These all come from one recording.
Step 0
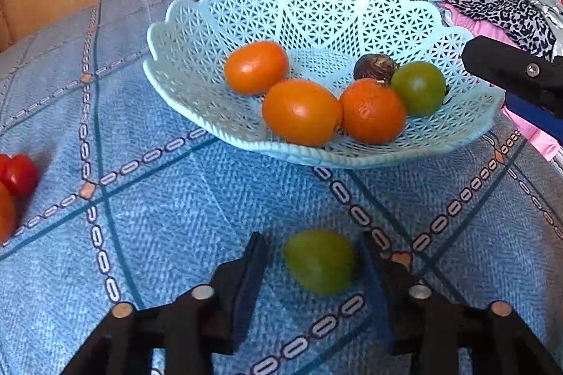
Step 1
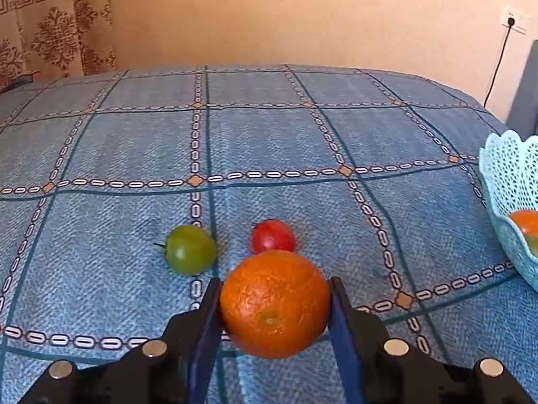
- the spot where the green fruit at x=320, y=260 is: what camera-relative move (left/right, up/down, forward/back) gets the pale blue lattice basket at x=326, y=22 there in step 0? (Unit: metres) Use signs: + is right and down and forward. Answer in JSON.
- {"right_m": -0.009, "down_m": 0.165, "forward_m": -0.117}
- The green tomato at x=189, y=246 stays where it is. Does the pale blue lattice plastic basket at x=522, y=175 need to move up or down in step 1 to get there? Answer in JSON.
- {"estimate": "down"}
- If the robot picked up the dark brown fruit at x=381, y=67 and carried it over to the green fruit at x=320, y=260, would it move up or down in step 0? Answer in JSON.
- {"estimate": "down"}
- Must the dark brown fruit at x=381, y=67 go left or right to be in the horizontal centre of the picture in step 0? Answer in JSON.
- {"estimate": "left"}
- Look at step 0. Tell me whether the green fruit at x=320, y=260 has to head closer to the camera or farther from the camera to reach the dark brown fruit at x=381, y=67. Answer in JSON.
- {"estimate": "farther"}
